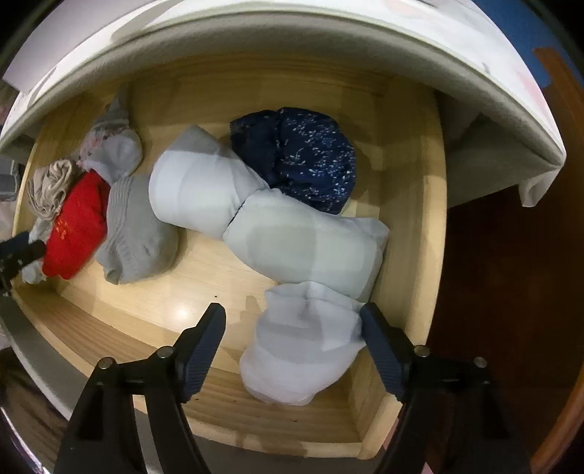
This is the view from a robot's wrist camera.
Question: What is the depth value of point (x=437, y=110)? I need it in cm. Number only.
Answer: 11.9

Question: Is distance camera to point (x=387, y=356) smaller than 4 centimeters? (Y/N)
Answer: N

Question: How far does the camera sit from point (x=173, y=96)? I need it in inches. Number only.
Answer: 7.6

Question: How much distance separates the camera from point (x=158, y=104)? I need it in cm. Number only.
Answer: 19.4

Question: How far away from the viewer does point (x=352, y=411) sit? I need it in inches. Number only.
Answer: 5.9

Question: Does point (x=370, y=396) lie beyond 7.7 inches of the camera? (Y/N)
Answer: N

